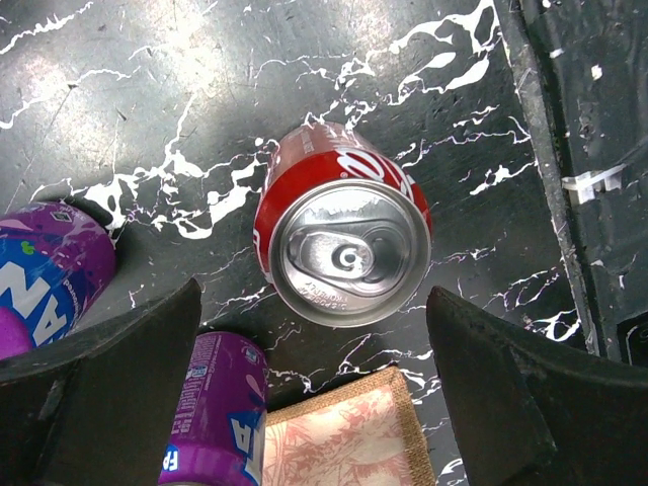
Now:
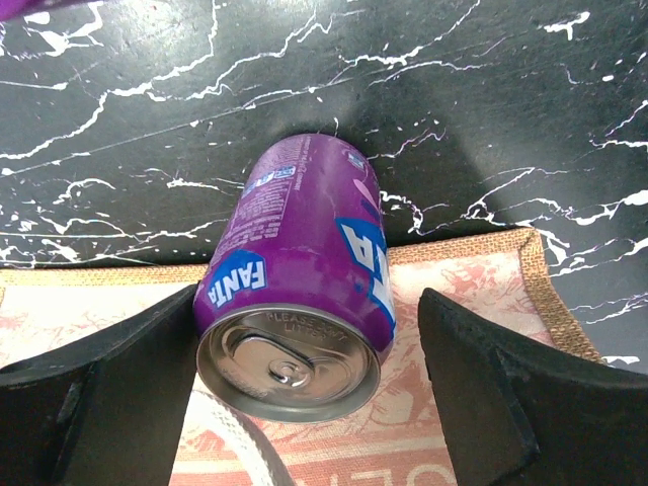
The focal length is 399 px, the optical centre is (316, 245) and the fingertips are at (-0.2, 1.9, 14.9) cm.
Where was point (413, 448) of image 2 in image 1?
out of view
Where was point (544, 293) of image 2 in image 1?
[407, 417]
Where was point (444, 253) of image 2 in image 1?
[336, 399]
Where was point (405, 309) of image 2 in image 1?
[314, 450]
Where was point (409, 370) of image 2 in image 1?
out of view
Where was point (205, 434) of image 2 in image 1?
out of view
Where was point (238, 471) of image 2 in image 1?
out of view
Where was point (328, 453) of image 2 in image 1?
out of view
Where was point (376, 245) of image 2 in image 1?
[253, 430]
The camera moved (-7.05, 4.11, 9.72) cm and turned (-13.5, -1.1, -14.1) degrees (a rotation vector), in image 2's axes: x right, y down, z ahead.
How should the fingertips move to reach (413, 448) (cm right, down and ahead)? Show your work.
In image 1: out of view, so can't triangulate
Depth by eye ≈ 15.1 cm
Right of the camera = (x − centre x) × depth / focal length = (413 − 316) × 15.1 / 399 = 3.7 cm
Down from the camera = (y − centre y) × depth / focal length = (448 − 245) × 15.1 / 399 = 7.7 cm
Offset = (right, down, depth) − fingertips = (3.7, 7.7, 15.1) − (-0.2, 1.9, 14.9) = (3.9, 5.8, 0.2) cm
If I closed now, would that point be between the fingertips? no
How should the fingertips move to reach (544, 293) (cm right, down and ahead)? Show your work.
In image 1: (407, 417)
Lens distortion: small
Corrected for the turn = (407, 417) rotated by (13.5, 1.1, 14.1) degrees = (377, 332)
Disparity in x = 377 − 544 = -167 px
Pixels from centre = 377 − 316 = 61 px
Depth = (focal length × move right − pixels from centre × move ahead) / disparity = (399 × (-7.05) − 61 × 9.72) / (-167) = (-2812.95 − 592.92) / (-167) = -3405.87 / (-167) = 20.4 cm
Right of the camera ≈ 11.8 cm
Down from the camera ≈ 2.5 cm
Offset = (right, down, depth) − fingertips = (11.8, 2.5, 20.4) − (-0.2, 1.9, 14.9) = (12.0, 0.6, 5.5) cm
If I closed now, would that point be between the fingertips? no
